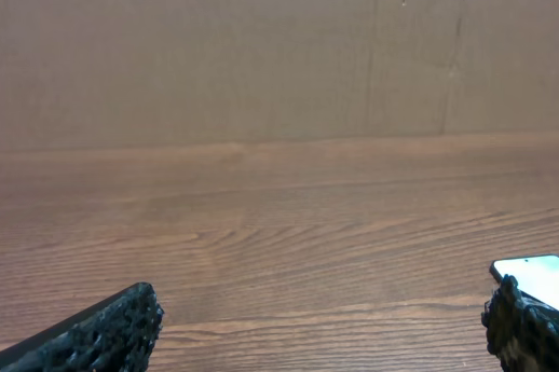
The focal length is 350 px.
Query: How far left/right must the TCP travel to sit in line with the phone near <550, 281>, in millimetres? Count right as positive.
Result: 205
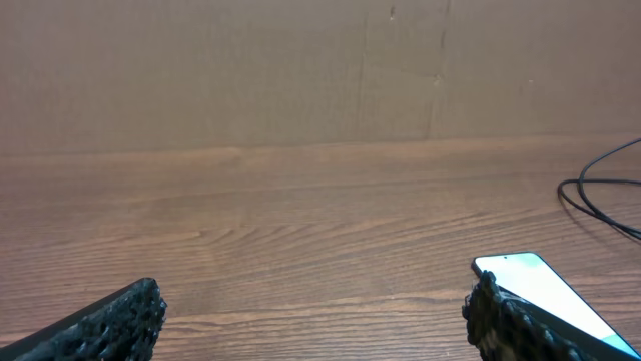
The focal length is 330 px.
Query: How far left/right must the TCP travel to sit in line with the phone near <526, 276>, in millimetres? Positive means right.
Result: 205
